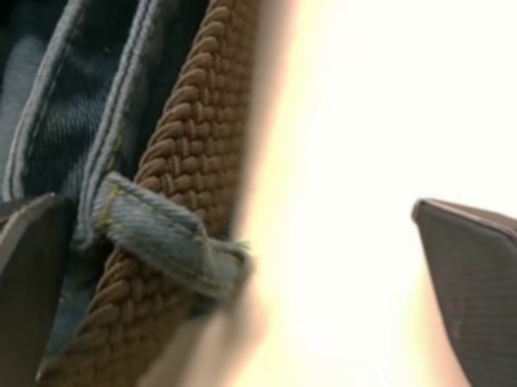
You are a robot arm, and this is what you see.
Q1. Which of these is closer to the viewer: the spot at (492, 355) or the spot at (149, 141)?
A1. The spot at (492, 355).

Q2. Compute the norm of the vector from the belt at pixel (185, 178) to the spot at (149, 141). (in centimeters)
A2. 1.1 centimetres.

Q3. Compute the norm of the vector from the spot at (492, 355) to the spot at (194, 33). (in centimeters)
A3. 9.0 centimetres.

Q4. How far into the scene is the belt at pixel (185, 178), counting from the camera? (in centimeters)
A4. 10.2 centimetres.

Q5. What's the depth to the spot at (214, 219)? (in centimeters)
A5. 11.2 centimetres.

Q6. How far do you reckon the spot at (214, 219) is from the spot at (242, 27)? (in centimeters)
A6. 5.1 centimetres.

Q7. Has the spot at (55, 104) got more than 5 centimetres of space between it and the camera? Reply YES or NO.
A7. YES.

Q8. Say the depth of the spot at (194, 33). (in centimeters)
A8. 11.7 centimetres.

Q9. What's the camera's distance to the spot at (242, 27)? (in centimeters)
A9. 12.6 centimetres.

